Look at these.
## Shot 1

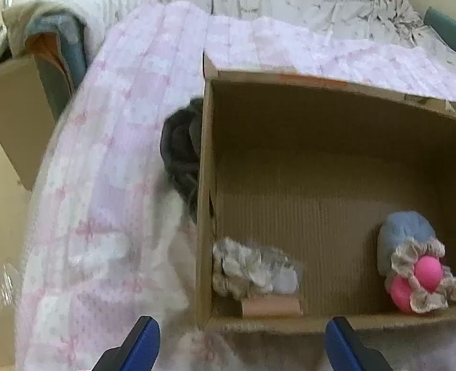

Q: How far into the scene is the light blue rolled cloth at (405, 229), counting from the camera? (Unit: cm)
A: 25.3 centimeters
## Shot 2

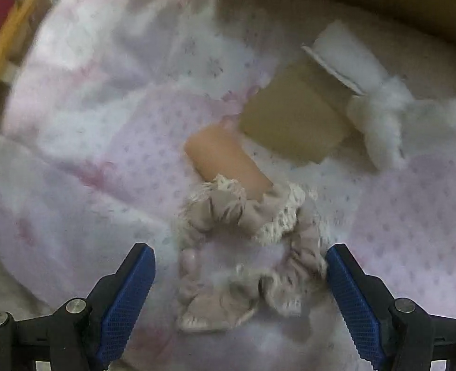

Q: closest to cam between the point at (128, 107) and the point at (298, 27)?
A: the point at (298, 27)
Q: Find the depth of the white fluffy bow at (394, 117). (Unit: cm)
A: 9.2 centimeters
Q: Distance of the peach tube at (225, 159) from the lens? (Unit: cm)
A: 12.4 centimeters
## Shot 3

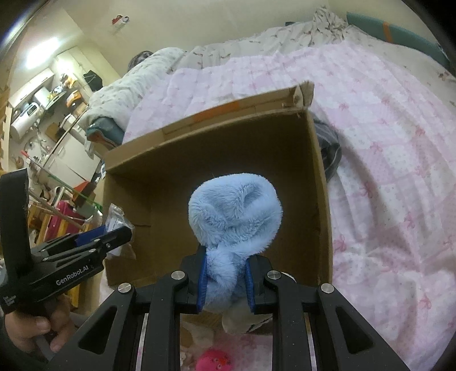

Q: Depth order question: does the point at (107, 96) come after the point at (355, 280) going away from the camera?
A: yes
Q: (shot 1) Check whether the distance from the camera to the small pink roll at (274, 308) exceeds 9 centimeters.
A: yes
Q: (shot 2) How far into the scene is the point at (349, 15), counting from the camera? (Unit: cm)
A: 12.5 centimeters
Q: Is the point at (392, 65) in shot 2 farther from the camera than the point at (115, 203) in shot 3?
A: no
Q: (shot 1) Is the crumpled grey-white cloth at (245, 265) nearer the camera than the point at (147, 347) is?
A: no
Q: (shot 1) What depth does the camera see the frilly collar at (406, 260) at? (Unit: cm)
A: 20.2 centimeters
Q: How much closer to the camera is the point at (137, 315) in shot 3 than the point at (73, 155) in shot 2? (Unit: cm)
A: 9.5 centimeters
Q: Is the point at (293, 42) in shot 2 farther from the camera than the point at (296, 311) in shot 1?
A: no
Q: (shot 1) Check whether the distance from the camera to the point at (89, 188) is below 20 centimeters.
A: no
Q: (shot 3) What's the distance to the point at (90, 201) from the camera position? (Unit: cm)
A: 137.1 centimeters
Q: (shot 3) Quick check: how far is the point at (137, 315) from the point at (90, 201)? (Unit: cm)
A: 187.5 centimeters
